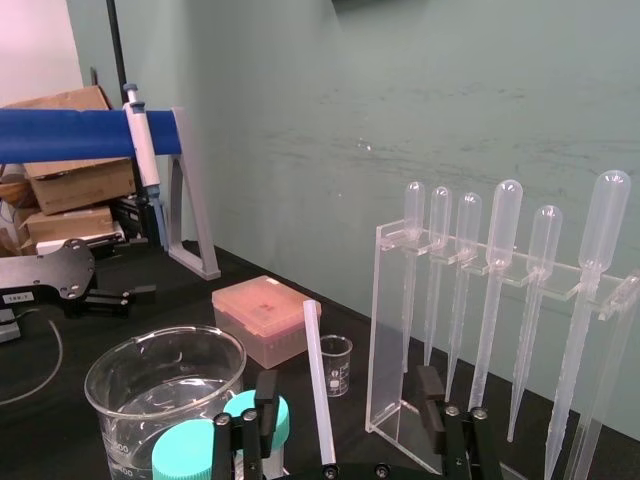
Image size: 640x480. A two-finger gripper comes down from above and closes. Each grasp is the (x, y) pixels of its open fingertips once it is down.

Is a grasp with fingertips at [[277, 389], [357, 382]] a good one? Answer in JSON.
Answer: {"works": true}

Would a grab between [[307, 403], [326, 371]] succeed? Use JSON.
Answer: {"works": false, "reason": "finger_hits_object"}

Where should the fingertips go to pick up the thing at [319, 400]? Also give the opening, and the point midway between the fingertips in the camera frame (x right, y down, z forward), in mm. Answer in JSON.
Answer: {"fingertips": [[291, 388], [343, 383]], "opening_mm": 30, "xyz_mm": [-4, 80, 225]}

